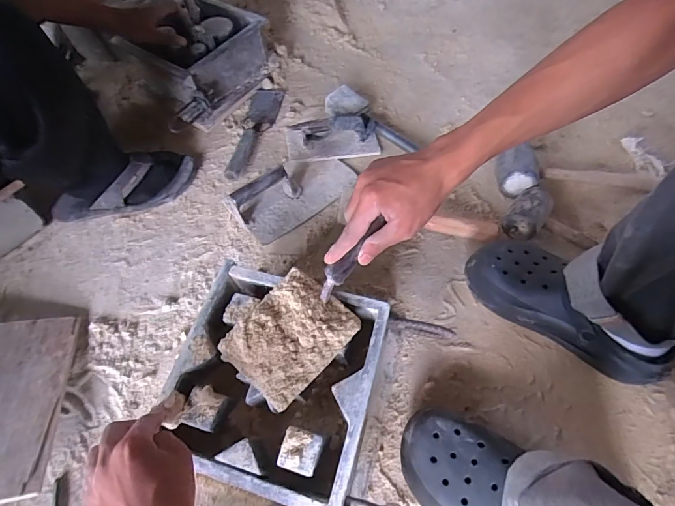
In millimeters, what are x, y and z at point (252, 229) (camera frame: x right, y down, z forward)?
(-149, -41, 657)

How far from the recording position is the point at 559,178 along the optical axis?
69.2 centimetres

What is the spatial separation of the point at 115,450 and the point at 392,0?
1167 millimetres

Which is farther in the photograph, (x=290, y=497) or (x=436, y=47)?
(x=436, y=47)

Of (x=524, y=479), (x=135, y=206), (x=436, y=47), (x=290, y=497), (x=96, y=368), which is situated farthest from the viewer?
(x=436, y=47)

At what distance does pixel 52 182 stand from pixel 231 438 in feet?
1.39

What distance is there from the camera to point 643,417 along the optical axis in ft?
1.59

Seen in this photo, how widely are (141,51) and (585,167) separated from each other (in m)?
0.90

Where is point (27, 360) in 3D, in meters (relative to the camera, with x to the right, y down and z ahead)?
(-0.452, 0.158, 0.551)

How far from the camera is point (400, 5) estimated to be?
1033 mm

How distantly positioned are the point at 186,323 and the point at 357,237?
1.189 feet

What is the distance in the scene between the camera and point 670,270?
36.5 cm

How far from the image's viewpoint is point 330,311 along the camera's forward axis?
44.4 centimetres

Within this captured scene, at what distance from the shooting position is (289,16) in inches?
39.21

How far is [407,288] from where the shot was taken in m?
0.61

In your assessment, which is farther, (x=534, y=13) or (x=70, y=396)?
(x=534, y=13)

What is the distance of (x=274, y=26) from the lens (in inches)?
38.64

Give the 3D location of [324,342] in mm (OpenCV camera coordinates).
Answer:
(-15, 101, 425)

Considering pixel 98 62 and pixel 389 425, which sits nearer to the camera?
pixel 389 425

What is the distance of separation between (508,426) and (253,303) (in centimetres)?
36.6

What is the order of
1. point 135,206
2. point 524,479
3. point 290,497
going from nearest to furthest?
point 524,479
point 290,497
point 135,206

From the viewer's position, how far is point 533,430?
486mm

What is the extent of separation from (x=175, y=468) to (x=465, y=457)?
30.3 centimetres
